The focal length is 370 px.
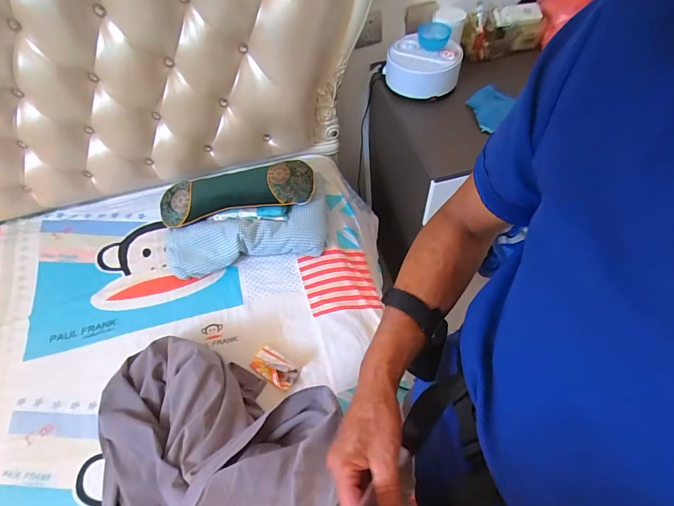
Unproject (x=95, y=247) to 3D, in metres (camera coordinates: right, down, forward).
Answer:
(-0.726, -0.015, 1.106)

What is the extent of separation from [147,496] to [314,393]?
39.6 cm

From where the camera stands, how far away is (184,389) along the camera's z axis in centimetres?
74.1

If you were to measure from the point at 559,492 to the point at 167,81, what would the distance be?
105.5cm

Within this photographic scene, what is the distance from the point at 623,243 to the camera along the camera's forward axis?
8.86 inches

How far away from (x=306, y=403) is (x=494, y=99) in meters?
0.933

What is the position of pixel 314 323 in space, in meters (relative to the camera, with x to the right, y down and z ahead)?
(-0.060, 0.182, 0.947)

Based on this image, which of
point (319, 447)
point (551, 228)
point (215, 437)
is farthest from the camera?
point (215, 437)

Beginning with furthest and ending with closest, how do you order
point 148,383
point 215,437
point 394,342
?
point 148,383, point 215,437, point 394,342

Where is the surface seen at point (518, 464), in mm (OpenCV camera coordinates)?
(142, 166, 289)

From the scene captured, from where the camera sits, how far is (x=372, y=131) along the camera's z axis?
1.058m

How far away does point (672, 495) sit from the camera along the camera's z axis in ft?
0.662

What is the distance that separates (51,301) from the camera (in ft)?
3.405

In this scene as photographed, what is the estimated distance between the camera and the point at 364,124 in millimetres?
1330

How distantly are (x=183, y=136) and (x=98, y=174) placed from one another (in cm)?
27.9

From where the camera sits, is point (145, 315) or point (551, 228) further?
point (145, 315)

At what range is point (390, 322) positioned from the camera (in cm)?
40.3

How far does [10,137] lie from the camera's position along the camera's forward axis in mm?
920

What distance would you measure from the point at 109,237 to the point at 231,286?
0.430m

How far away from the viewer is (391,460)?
1.102 ft

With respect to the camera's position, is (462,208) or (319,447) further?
(319,447)

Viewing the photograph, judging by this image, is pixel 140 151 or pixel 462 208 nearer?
pixel 462 208

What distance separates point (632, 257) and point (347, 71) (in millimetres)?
1053
